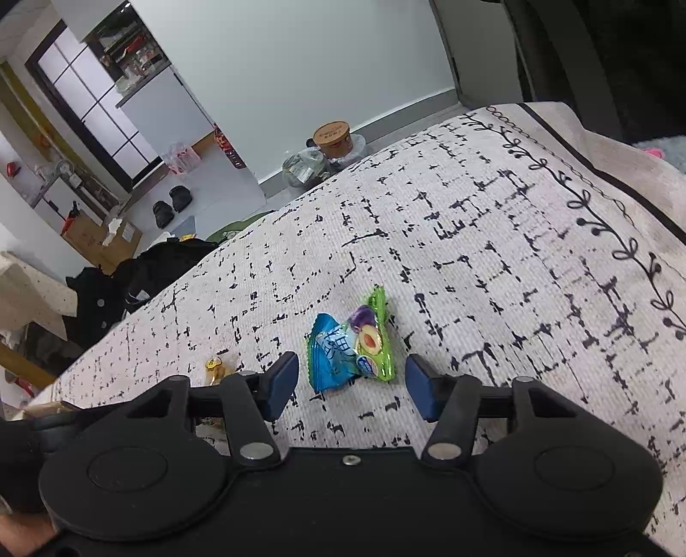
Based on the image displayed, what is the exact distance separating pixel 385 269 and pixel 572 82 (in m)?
0.20

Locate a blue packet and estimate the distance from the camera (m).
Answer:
[334,356], 0.176 m

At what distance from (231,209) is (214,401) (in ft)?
4.63

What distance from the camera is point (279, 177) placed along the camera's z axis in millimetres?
1231

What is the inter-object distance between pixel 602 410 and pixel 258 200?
1352 mm

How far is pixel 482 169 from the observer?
0.22 m

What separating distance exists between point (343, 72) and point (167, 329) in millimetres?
1107

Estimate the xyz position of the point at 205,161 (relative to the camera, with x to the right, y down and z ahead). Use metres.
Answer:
(-0.987, -0.819, 1.901)

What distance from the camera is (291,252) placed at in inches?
10.26

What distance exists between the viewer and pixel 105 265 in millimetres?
1424

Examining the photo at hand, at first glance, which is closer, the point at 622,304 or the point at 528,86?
the point at 622,304

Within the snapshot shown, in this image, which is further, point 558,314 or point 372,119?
point 372,119

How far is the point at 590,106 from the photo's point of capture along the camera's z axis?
150 mm

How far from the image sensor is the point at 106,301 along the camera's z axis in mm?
1118

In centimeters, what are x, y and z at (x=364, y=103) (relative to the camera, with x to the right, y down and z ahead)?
(5.0, -70.4, 111.5)

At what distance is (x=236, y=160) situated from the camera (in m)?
1.52

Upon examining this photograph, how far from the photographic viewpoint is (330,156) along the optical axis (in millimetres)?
1079

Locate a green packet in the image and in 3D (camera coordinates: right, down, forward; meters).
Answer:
(375, 338), at (0.013, 0.029, 0.164)

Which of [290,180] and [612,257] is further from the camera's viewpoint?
[290,180]
